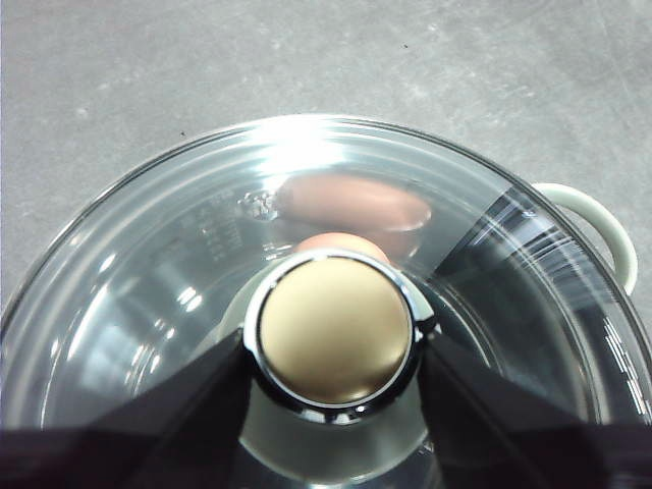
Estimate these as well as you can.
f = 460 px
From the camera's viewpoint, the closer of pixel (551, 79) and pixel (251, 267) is pixel (251, 267).
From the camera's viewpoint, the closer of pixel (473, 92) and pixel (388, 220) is pixel (388, 220).
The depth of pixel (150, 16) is 45.4 cm.
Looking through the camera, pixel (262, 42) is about 44.4 cm away.
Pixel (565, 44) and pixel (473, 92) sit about 12.0 cm from each other.
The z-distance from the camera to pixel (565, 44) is 45.6 cm.
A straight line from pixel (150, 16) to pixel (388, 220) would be 37.8 cm long.
